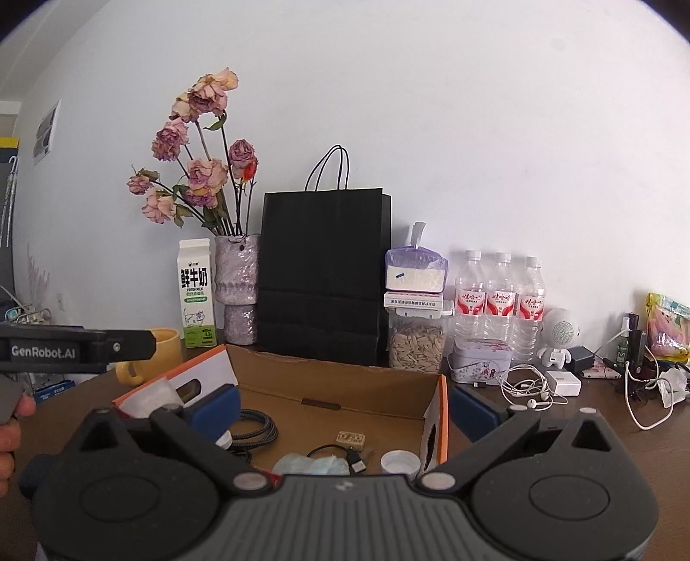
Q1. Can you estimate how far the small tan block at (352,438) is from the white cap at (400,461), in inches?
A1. roughly 2.7in

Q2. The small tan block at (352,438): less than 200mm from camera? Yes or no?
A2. no

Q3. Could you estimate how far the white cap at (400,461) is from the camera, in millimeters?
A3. Estimated at 305mm.

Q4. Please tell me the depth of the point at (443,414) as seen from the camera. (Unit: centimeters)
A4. Estimated at 29.4cm.

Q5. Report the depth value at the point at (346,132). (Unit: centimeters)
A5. I'd say 62.3cm.

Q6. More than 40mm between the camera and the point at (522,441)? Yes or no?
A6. yes

